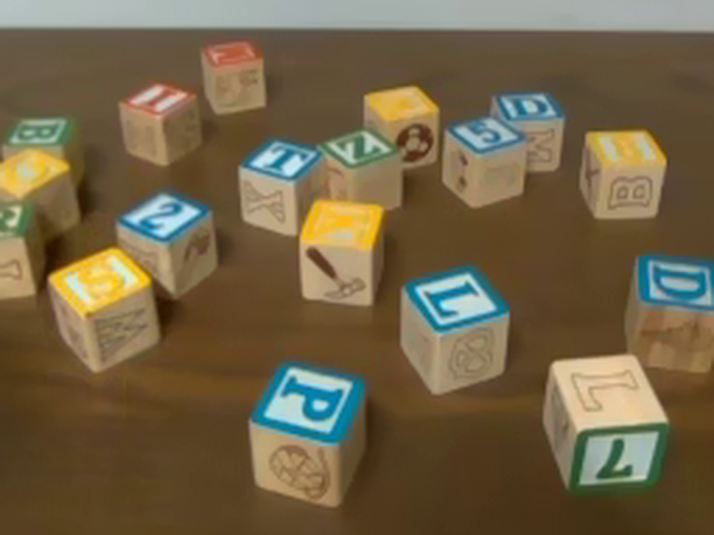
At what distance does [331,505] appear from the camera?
0.994ft

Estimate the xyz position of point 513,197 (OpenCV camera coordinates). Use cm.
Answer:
(7.7, -3.5, 44.6)

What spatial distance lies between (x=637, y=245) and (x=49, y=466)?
26.4cm

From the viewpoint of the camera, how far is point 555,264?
40.3 cm

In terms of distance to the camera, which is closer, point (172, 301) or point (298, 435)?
point (298, 435)

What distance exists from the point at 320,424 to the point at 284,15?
0.393 metres

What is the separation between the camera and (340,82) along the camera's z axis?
0.549 m

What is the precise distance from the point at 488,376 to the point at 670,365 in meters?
0.069

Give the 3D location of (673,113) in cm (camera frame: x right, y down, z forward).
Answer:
(18.1, -8.9, 51.6)

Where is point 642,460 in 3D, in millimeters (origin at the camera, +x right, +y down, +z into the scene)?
(91, 61, 297)

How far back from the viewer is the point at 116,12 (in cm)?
61.3

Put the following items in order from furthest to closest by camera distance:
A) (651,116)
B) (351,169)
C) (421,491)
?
(651,116), (351,169), (421,491)

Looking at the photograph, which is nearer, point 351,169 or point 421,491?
point 421,491

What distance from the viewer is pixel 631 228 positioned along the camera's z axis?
425mm

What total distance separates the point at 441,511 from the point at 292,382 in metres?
0.063

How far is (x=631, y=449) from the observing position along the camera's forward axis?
0.964 feet

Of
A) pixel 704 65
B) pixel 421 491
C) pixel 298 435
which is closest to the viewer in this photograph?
pixel 298 435

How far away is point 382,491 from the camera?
0.308 meters

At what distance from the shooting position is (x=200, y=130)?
1.577 ft

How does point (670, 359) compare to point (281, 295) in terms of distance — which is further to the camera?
point (281, 295)

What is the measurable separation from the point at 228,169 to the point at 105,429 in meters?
0.177

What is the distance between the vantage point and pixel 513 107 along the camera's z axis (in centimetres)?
45.4

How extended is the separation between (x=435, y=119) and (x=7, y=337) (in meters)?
0.224
